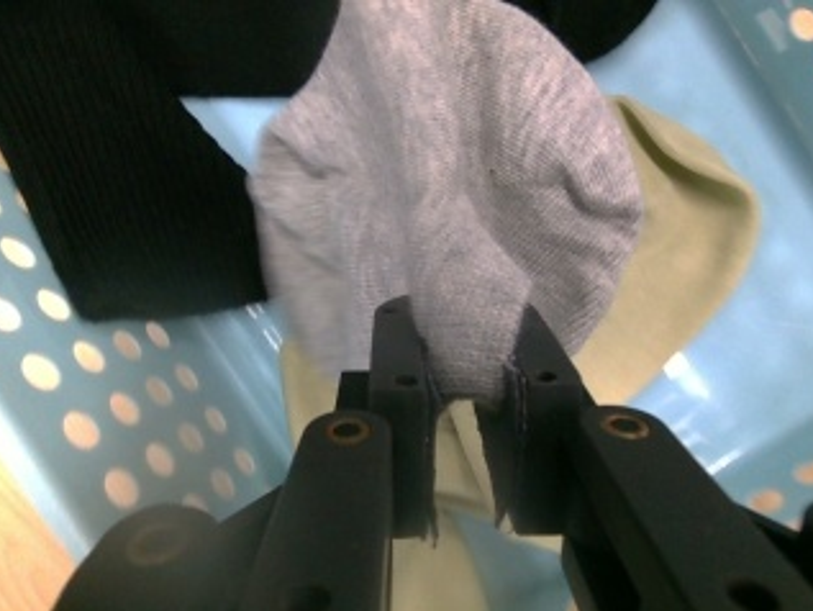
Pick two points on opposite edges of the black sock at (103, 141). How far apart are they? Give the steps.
True size ≈ 5.0 cm
Edges: (19, 186), (178, 102)
Size in the image = sqrt((178 - 19)^2 + (186 - 102)^2) = 180 px
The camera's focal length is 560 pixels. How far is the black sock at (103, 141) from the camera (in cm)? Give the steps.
Distance from the camera = focal length * true size / size in the image = 560 * 5.0 / 180 = 15.6 cm
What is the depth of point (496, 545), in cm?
18.1
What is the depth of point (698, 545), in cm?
5.0
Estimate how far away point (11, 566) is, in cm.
20.0
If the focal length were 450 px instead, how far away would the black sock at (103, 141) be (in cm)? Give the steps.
Distance from the camera = focal length * true size / size in the image = 450 * 5.0 / 180 = 12.5 cm
